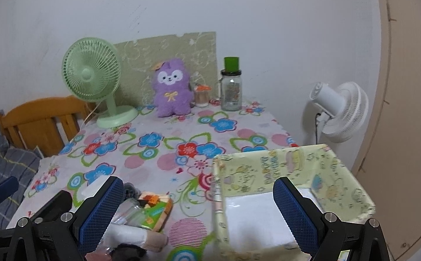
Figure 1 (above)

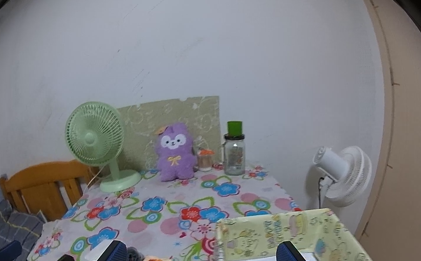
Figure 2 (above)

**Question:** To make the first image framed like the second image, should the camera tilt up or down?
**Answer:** Up

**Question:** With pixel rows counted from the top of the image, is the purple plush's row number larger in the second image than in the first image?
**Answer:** Yes

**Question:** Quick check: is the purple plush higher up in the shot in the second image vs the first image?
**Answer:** No

